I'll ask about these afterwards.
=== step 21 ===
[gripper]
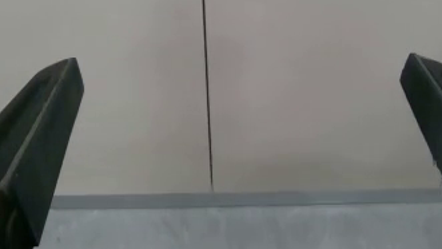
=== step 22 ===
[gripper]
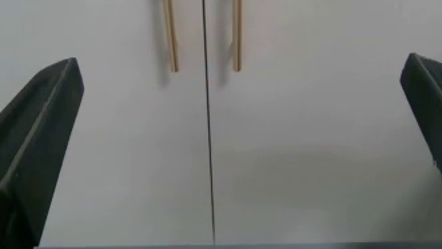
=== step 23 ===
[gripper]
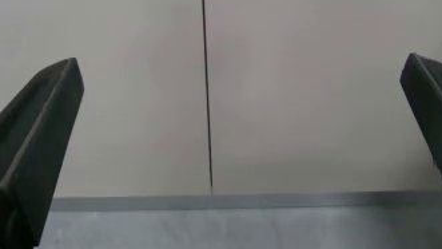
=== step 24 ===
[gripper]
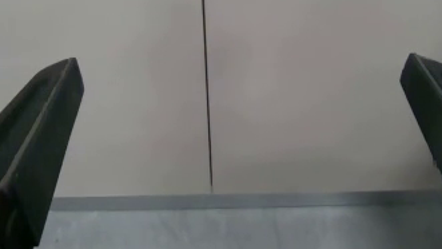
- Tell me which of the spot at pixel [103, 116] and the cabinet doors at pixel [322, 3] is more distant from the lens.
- The spot at pixel [103, 116]
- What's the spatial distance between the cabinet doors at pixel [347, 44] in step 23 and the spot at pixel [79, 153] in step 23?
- About 44.2 cm
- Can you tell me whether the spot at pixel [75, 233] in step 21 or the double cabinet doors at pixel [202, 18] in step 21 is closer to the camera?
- The double cabinet doors at pixel [202, 18] in step 21
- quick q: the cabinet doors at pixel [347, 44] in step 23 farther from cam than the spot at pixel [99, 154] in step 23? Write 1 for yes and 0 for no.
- 0
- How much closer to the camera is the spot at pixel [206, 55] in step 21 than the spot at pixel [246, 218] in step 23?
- 28.2 cm
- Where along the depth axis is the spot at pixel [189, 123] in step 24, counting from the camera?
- About 66.3 cm
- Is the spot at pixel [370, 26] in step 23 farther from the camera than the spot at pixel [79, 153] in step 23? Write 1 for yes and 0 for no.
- 0
